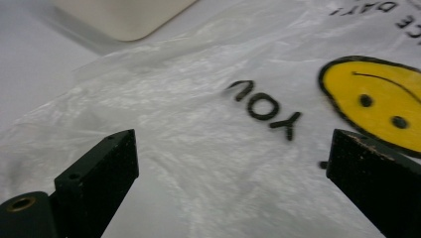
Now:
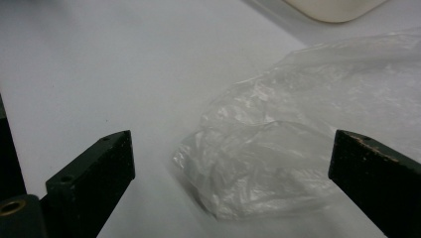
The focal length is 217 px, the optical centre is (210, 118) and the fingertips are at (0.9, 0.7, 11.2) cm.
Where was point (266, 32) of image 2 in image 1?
[82, 58]
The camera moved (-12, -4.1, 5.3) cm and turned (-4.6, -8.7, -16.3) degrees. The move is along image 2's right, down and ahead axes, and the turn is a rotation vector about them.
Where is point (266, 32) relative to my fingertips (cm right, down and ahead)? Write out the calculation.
Same point in image 1: (82, 58)
Lens distortion: small
With the camera's turn undone = (82, 58) rotated by (4.6, 8.7, 16.3) degrees = (142, 16)
Shift in x = 142 - 266 = -124 px
Pixels from centre = 142 - 210 = -68 px
Depth = (focal length · move right - pixels from centre · move ahead) / shift = (217 · (-12) - (-68) · 5.3) / (-124) = (-2604 - (-360.4)) / (-124) = -2243.6 / (-124) = 18.1 cm
Right of the camera = (x - centre x) · depth / focal length = (266 - 210) · 18.1 / 217 = 4.7 cm
Down from the camera = (y - centre y) · depth / focal length = (32 - 118) · 18.1 / 217 = -7.2 cm
Offset = (right, down, depth) - fingertips = (4.7, -7.2, 18.1) - (0.9, 0.7, 11.2) = (3.8, -7.9, 6.9) cm
Would closing now pinch that exact spot? no
